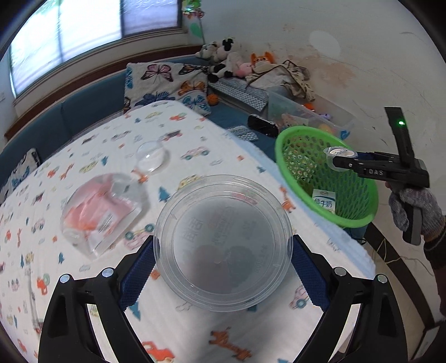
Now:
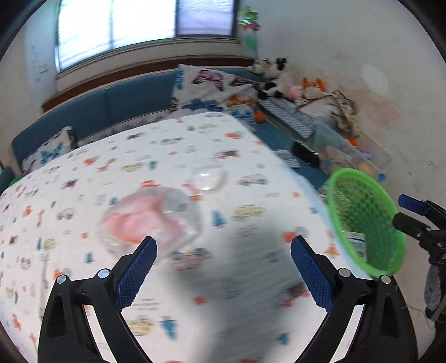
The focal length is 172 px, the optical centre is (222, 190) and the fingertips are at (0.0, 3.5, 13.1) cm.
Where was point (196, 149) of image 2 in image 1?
[142, 137]
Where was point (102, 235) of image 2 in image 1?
[65, 231]
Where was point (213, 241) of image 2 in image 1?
[161, 215]
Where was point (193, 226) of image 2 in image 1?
[139, 203]
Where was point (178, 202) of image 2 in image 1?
[124, 185]
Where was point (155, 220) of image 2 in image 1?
[104, 204]
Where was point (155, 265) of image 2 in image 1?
[113, 248]
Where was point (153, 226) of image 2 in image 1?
[102, 210]
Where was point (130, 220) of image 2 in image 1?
[83, 209]
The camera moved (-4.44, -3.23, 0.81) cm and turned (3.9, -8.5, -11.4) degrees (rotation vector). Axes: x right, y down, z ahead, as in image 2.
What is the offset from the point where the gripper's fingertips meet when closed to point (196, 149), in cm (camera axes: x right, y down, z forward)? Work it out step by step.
Match in image 1: (142, 137)
Lens distortion: too large to triangulate
Depth ~ 36.2 cm
Right of the camera ~ -5.7 cm
Down from the camera ~ -8.8 cm
From the fingertips = (right, down, depth) - fingertips = (-5.7, -8.8, 36.2) - (0.0, 3.5, 13.1) = (-5.7, -12.3, 23.1) cm
Between the fingers? no
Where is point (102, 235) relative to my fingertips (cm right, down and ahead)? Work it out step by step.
Match in image 1: (65, 231)
Lens distortion: too large to triangulate
Depth ~ 17.7 cm
Right of the camera ~ -15.5 cm
Down from the camera ~ 5.8 cm
From the fingertips = (right, down, depth) - fingertips = (-15.5, 5.8, 17.7) - (0.0, 3.5, 13.1) = (-15.5, 2.3, 4.6) cm
Between the fingers? no
